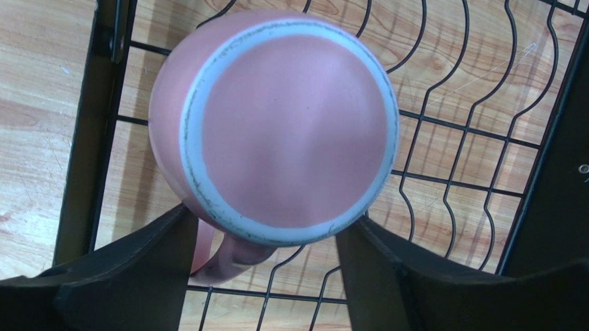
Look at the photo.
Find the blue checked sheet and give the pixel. I can't see the blue checked sheet here.
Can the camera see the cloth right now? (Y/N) N.
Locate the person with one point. I can't find the person in this picture.
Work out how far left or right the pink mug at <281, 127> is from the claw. For the pink mug at <281, 127>: 0.4 cm to the right.
